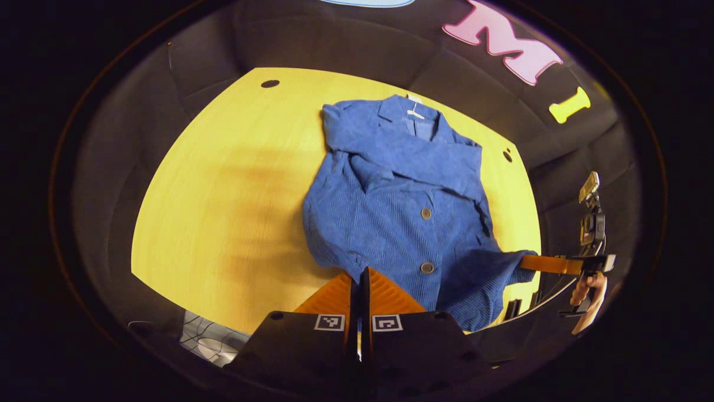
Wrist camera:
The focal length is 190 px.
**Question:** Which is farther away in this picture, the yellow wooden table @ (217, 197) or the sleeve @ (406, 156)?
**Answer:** The sleeve

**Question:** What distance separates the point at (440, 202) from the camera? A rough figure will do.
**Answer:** ~35 cm

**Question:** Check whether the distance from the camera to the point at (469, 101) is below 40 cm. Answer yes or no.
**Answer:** No

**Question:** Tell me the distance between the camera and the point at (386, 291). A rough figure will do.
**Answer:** ~10 cm

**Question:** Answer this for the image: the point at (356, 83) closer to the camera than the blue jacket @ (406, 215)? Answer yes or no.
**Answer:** No

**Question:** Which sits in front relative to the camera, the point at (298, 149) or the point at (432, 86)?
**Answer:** The point at (298, 149)

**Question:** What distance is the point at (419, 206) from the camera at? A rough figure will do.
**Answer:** ~34 cm

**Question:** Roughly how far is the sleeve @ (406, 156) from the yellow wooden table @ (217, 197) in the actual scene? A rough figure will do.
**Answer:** ~38 cm

